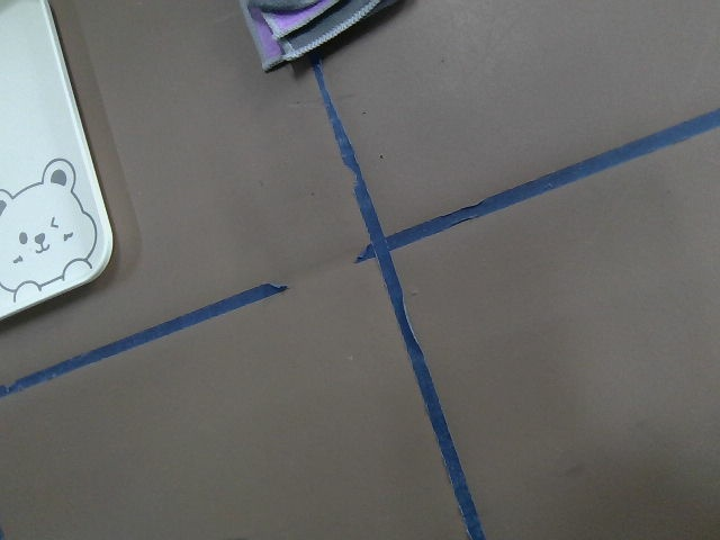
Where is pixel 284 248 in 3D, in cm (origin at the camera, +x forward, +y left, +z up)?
(37.2, 5.5, 1.4)

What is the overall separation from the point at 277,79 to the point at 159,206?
0.133m

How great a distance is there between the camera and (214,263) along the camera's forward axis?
387 mm

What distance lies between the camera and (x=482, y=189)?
336mm

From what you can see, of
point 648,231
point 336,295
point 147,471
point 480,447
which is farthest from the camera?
point 147,471

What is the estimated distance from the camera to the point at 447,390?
33.9 centimetres

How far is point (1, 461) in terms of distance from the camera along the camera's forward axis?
0.440m

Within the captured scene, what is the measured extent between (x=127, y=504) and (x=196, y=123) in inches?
11.80

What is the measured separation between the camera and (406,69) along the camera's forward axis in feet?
1.153

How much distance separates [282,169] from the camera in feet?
1.228

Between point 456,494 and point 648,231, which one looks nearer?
point 648,231

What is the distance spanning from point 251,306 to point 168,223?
0.311ft

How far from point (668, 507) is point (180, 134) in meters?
0.411

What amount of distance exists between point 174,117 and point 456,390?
290mm

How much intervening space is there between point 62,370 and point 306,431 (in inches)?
8.52

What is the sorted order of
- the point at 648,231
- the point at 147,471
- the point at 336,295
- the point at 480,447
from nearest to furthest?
1. the point at 648,231
2. the point at 480,447
3. the point at 336,295
4. the point at 147,471

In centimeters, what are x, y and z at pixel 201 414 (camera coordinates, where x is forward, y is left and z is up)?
(38.8, 11.9, -10.9)

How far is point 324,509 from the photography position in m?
0.359

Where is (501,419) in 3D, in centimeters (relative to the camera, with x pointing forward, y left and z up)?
(32.9, -8.8, -9.5)

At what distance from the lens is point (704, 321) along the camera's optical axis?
29.9 centimetres

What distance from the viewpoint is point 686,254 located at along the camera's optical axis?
11.91 inches

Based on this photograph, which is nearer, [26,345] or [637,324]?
[637,324]
